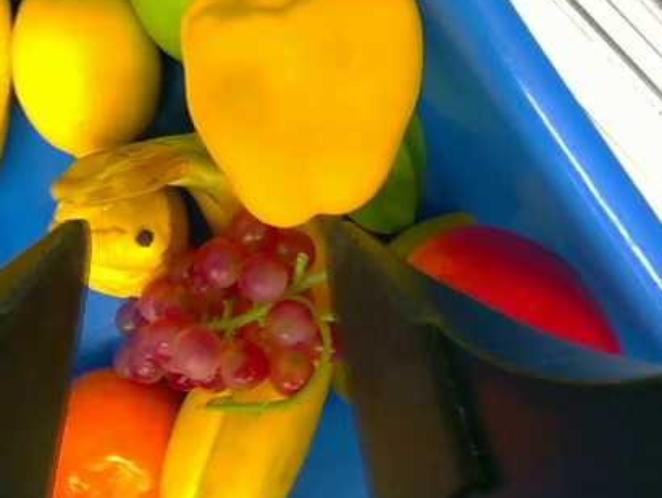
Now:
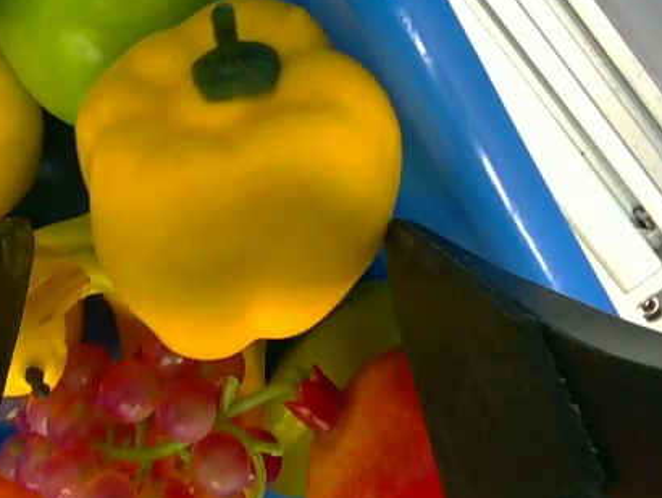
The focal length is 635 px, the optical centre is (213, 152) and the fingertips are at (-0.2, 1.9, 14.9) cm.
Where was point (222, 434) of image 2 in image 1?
[292, 300]
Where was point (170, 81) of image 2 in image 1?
out of view
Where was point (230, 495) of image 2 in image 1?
[297, 345]
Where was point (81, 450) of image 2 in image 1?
[179, 317]
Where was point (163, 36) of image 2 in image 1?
out of view
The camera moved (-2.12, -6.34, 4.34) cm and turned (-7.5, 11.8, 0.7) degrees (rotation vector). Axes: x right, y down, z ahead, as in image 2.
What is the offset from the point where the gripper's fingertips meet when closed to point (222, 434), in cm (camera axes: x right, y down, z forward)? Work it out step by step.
In image 1: (292, 300)
Lens distortion: small
With the camera's turn undone = (292, 300) rotated by (7.5, -11.8, -0.7) degrees = (161, 214)
Shift in y = 214 - 434 = -220 px
Pixels from centre = 214 - 152 = 62 px
Depth = (focal length * move down - pixels from centre * move ahead) / shift = (635 * (-6.34) - 62 * 4.34) / (-220) = (-4025.9 - 269.08) / (-220) = -4294.98 / (-220) = 19.5 cm
Right of the camera = (x - centre x) * depth / focal length = (222 - 213) * 19.5 / 635 = 0.3 cm
Down from the camera = (y - centre y) * depth / focal length = (434 - 152) * 19.5 / 635 = 8.7 cm
From the fingertips = (right, down, depth) - fingertips = (0.3, 8.7, 19.5) - (-0.2, 1.9, 14.9) = (0.5, 6.8, 4.6) cm
Is that point where the fingertips would close? no
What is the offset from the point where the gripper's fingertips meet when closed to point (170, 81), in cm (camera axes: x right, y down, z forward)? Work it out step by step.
In image 1: out of view, so can't triangulate
Depth by eye ≈ 14.6 cm
Right of the camera = (x - centre x) * depth / focal length = (170 - 213) * 14.6 / 635 = -1.0 cm
Down from the camera = (y - centre y) * depth / focal length = (81 - 152) * 14.6 / 635 = -1.6 cm
From the fingertips = (right, down, depth) - fingertips = (-1.0, -1.6, 14.6) - (-0.2, 1.9, 14.9) = (-0.8, -3.5, -0.3) cm
Is that point where the fingertips would close? no
